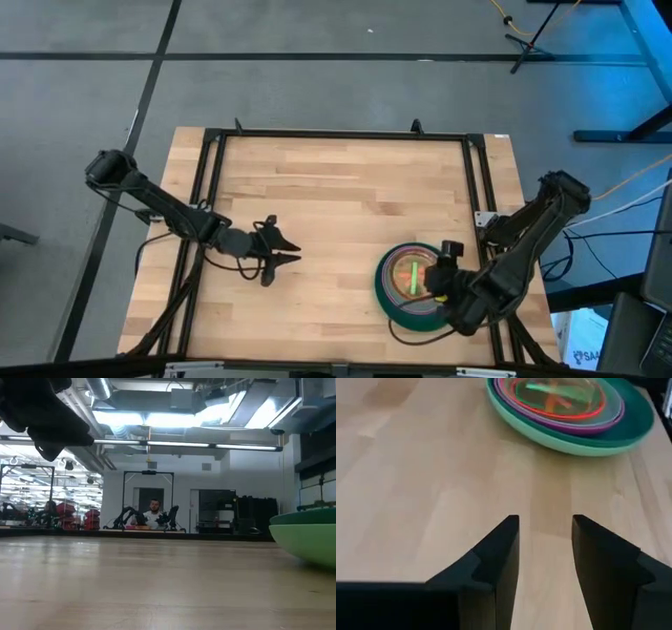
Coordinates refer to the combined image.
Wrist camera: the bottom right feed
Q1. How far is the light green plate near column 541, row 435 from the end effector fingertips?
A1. 242 mm.

